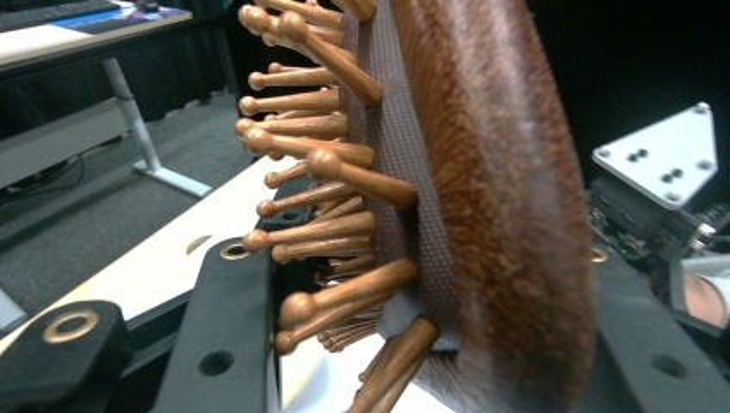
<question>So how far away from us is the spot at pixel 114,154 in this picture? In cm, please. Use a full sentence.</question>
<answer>The spot at pixel 114,154 lies at roughly 200.9 centimeters from the camera.</answer>
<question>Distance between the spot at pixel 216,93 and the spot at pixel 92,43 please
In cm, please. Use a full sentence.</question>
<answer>Taking depth into account, the spot at pixel 216,93 and the spot at pixel 92,43 are 162.1 centimeters apart.</answer>
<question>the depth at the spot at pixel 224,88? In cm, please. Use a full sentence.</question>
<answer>The camera is separated from the spot at pixel 224,88 by 252.2 centimeters.</answer>
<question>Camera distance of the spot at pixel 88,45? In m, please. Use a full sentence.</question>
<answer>The spot at pixel 88,45 is at a depth of 0.940 meters.</answer>
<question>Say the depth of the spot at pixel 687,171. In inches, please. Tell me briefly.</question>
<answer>The spot at pixel 687,171 sits 8.5 inches from the camera.</answer>
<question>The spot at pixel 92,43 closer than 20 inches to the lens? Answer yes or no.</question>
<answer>No</answer>
